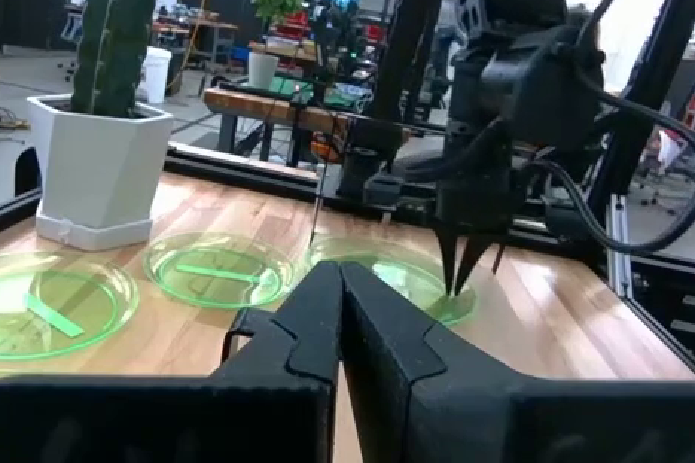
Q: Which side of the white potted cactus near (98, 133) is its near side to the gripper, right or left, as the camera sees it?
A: right
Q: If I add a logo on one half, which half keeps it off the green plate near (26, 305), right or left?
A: right
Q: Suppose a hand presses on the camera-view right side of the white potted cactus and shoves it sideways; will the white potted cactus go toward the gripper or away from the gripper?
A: away from the gripper
